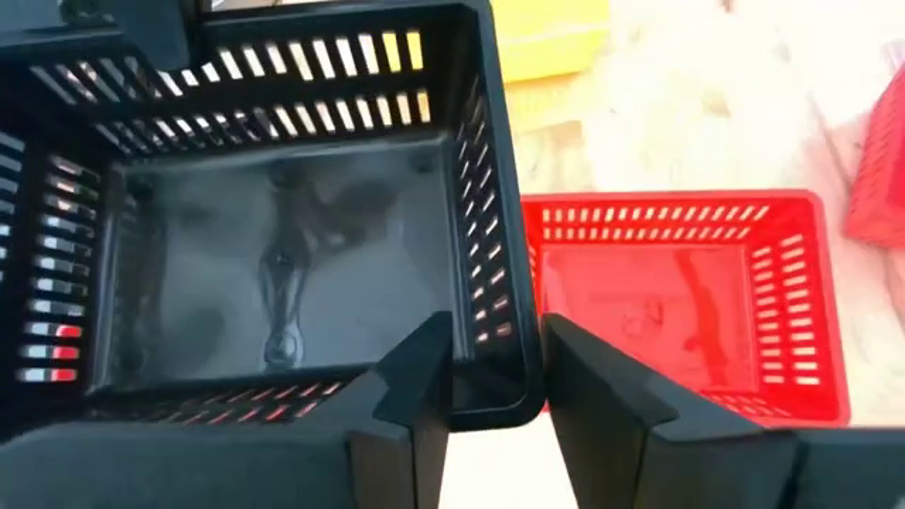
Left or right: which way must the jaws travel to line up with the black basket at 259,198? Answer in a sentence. To center on the black basket at 259,198, the arm must translate left.
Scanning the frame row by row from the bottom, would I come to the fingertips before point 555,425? No.
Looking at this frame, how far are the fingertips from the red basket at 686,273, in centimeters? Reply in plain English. Straight-line range from the fingertips to the red basket at 686,273: 21.0 cm.
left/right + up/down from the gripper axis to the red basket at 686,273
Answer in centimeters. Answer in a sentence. The in-plane displacement from the gripper axis to the red basket at 686,273 amounts to 12.8 cm right and 4.7 cm down.
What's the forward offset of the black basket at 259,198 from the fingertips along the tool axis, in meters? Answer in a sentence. The axial distance from the jaws to the black basket at 259,198 is 0.065 m.
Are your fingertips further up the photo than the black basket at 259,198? No.
